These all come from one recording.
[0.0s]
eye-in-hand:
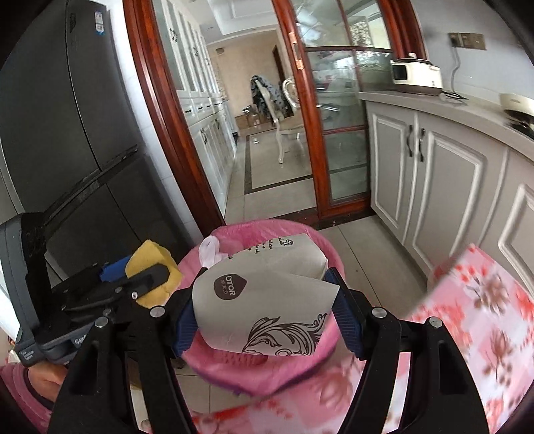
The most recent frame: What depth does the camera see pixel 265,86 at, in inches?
About 76.3 inches

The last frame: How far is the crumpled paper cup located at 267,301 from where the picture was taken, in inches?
About 3.2 inches

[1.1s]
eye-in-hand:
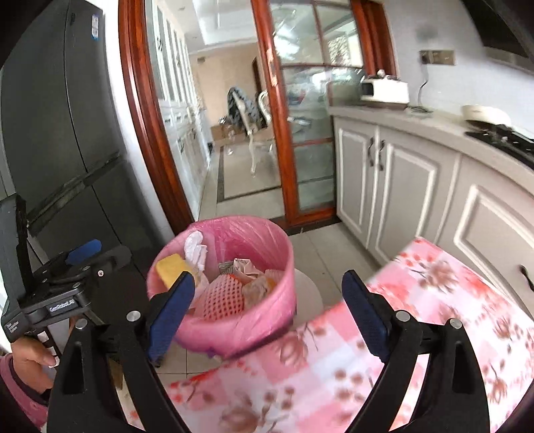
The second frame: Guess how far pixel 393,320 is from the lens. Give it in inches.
About 2.7 inches

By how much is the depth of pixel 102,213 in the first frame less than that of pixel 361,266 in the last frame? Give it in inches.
20.6 inches

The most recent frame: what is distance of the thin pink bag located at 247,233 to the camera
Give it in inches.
About 15.6 inches

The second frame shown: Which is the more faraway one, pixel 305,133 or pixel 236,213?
Pixel 236,213

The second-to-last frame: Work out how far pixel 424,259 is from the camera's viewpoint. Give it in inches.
About 27.0 inches

